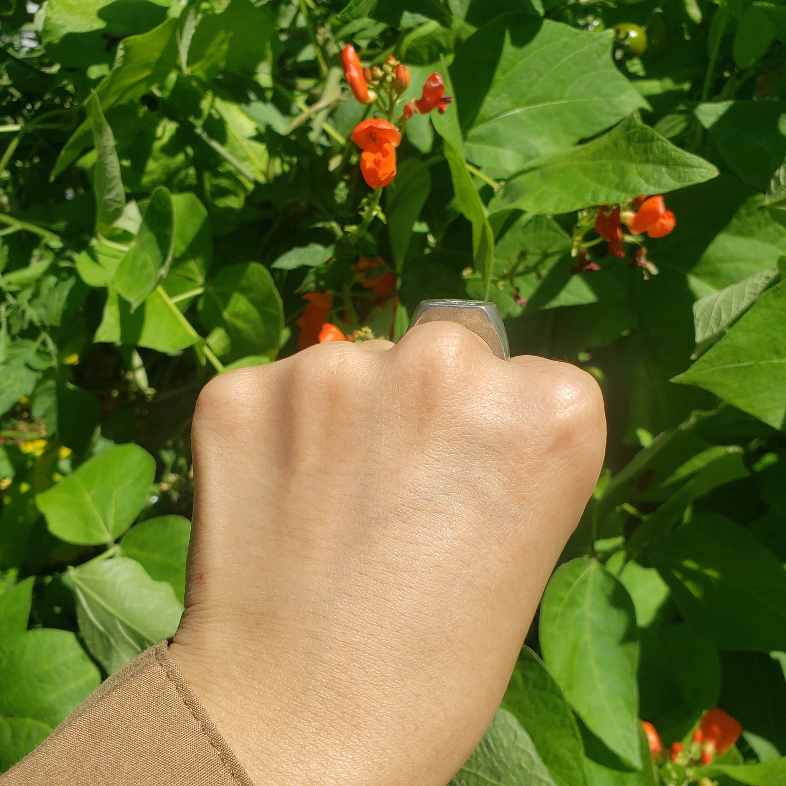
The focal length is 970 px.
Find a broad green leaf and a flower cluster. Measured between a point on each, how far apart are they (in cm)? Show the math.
Broad green leaf: at (604, 172), depth ~ 37.3 cm
Flower cluster: at (385, 102), depth ~ 40.7 cm
Gap across the image ~ 9.2 cm
Depth gap = 40.7 - 37.3 = 3.4 cm
Distance = sqrt(gap across the image**2 + depth gap**2) = sqrt(9.2**2 + 3.4**2) = 9.8 cm
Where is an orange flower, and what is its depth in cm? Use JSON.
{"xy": [355, 74], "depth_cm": 39.1}
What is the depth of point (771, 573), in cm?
40.7
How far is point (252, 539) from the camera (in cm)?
29.2
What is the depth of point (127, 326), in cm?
41.0
